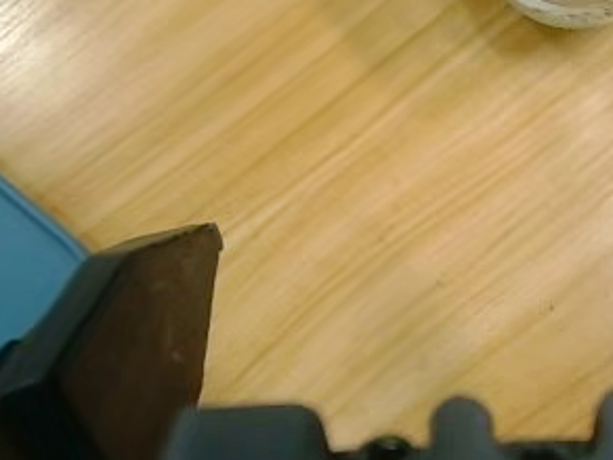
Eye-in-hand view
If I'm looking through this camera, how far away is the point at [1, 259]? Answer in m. 0.268 m
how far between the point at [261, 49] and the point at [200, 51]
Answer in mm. 24 mm
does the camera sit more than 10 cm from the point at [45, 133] yes
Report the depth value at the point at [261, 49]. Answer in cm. 25.8 cm
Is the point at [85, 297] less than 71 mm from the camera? no
